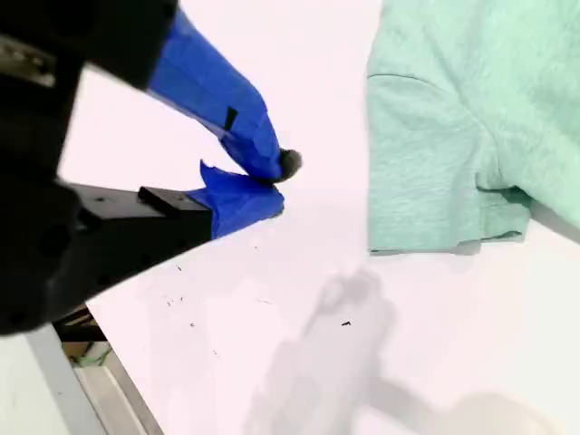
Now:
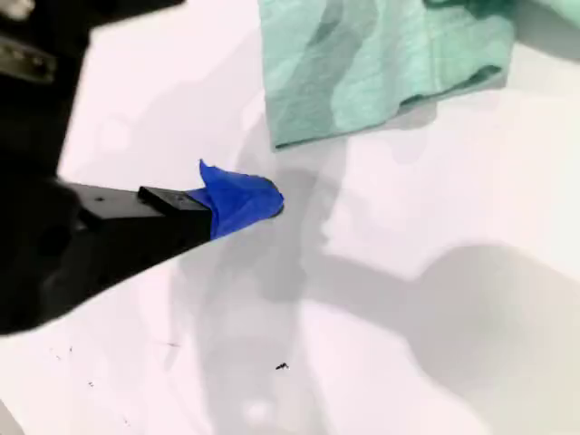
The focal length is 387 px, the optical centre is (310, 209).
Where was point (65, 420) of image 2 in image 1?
[148, 348]
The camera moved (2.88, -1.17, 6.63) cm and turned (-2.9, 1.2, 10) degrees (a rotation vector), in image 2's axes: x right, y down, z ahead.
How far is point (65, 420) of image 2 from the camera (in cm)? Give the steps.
In image 1: (148, 348)
Lens distortion: too large to triangulate
Depth by eye: about 20.9 cm
